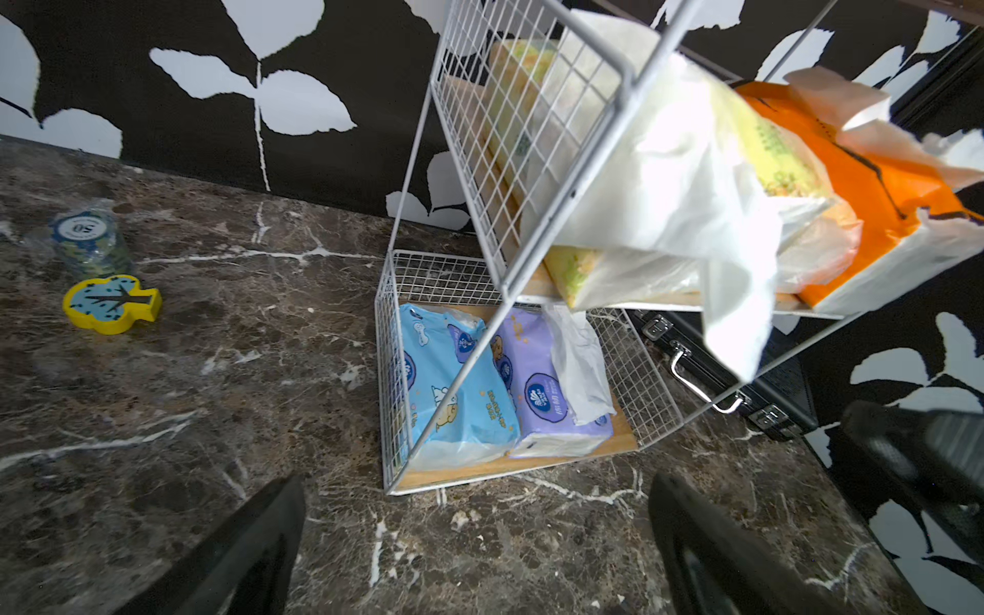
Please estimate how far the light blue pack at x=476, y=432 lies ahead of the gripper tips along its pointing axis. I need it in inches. 5.8 inches
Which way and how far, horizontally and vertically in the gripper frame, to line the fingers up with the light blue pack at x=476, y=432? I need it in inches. 0.2 inches to the left; 5.3 inches down
